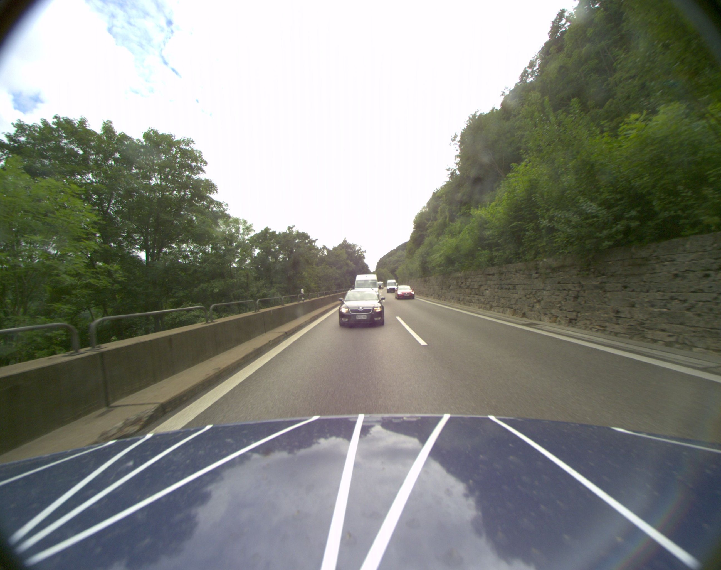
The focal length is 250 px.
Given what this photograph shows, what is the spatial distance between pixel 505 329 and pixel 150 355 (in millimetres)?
9511

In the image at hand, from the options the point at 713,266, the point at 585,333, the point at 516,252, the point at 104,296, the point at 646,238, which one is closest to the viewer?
the point at 713,266

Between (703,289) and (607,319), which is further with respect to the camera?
(607,319)

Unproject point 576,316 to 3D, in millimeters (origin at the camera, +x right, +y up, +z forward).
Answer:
(6252, -829, 7364)

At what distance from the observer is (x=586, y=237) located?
7.29 m

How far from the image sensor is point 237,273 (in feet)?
64.6

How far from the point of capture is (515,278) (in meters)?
11.0

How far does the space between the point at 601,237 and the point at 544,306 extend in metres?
2.77

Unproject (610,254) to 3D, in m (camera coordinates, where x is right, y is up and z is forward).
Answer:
(6.59, 0.87, 6.71)

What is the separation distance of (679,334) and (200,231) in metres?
20.3

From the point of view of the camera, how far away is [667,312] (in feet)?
17.0

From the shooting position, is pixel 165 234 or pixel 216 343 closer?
pixel 216 343

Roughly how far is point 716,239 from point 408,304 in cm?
1632

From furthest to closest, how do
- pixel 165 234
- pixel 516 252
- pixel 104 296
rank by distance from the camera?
pixel 165 234 > pixel 104 296 > pixel 516 252

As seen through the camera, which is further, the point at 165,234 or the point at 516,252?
the point at 165,234

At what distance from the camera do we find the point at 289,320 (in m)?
10.7

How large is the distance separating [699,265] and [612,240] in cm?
202

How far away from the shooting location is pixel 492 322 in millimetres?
10194

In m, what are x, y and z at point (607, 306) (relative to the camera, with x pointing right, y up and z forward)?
(6.31, -0.48, 6.50)

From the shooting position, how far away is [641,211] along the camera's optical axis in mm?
6568

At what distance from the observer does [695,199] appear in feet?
17.7

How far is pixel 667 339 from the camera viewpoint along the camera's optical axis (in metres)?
5.10

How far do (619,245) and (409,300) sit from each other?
739 inches
